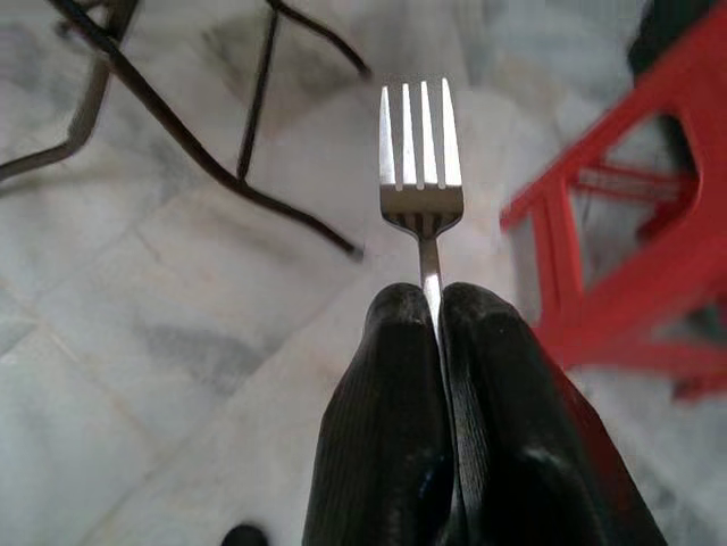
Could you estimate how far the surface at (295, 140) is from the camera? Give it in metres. ~0.904m
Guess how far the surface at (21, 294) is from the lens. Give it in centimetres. ~70.5cm
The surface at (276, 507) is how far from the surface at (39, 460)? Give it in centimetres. ~32.2cm
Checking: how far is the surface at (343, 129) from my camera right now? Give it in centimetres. ~93.5cm
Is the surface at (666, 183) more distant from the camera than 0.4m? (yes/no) Yes
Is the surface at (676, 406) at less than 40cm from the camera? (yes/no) No
